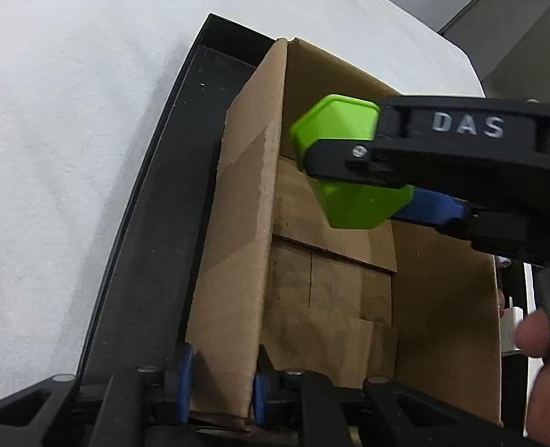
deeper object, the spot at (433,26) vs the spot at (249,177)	The spot at (433,26)
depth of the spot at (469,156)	9.5 centimeters
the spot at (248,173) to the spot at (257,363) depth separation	5.2 centimeters
